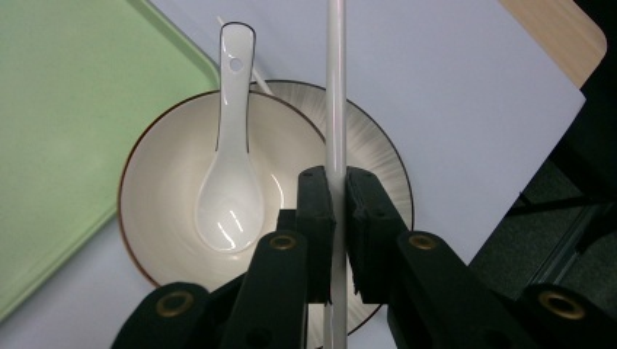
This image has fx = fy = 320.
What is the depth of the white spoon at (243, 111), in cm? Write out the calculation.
Physical size ≈ 13.3 cm
Endpoints: (224, 252), (254, 33)
Apparent size = √((254 - 224)² + (252 - 33)²) = 221 px
Depth = focal length × physical size / apparent size = 320 × 13.3 / 221 = 19.3 cm
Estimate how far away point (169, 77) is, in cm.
23.6
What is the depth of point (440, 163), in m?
0.263
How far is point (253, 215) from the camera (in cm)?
20.5
